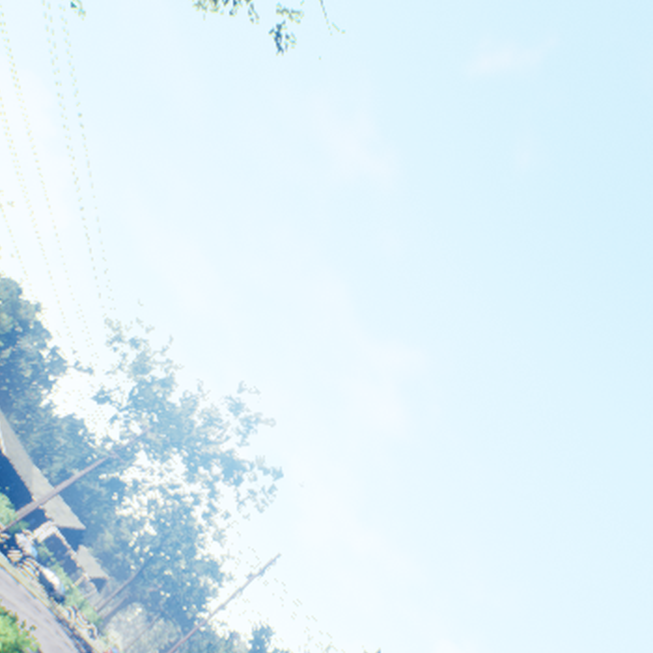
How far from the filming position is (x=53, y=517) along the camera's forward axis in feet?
190

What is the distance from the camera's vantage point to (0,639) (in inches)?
229

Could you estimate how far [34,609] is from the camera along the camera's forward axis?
31615 mm

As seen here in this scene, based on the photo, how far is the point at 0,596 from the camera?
23078 millimetres

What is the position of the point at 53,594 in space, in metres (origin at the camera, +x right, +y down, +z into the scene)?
(-25.63, 25.23, 50.93)

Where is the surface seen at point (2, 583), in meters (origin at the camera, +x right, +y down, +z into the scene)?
(-16.03, 12.77, 26.81)

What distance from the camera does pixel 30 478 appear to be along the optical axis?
198 feet

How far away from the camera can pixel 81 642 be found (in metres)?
46.4

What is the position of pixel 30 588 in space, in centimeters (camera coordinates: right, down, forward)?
(-2052, 1828, 3763)

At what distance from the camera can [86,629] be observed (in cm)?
6356

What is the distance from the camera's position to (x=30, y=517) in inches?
2510

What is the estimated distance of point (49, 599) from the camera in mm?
47928
